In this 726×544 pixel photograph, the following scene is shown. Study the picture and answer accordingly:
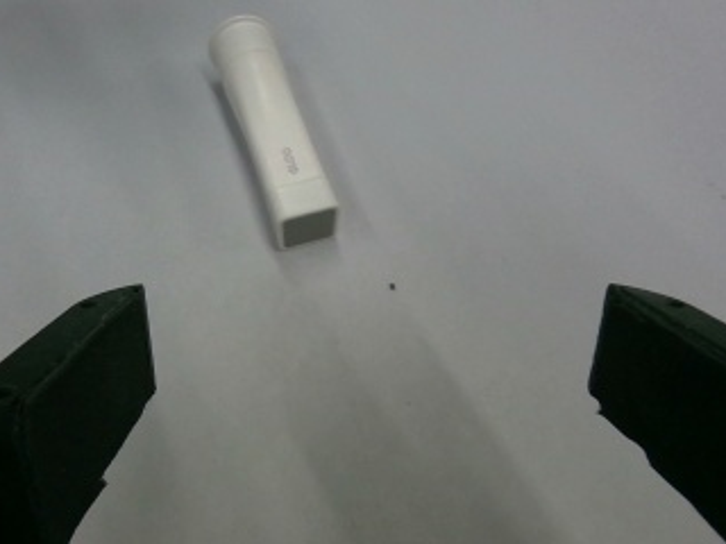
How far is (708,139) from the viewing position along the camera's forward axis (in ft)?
0.679

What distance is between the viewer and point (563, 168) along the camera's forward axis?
0.631 feet

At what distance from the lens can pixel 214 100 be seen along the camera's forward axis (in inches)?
7.66

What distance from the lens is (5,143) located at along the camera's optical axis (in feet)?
0.572

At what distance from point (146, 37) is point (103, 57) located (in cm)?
2.1

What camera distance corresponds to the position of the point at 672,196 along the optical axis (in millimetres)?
191

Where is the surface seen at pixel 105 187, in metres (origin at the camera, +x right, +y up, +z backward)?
(-0.092, 0.030, -0.169)

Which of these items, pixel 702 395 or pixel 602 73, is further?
pixel 602 73

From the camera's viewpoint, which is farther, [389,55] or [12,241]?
[389,55]

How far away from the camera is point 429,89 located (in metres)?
0.208

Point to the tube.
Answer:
(275, 180)

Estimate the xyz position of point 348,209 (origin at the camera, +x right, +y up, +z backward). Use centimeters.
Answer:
(-0.6, 2.2, -17.4)

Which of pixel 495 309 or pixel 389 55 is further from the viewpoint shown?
pixel 389 55

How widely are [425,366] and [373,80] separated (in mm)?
124

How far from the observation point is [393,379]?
14.6cm

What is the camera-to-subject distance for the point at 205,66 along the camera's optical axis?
0.204 meters

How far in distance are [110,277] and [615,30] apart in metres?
0.245
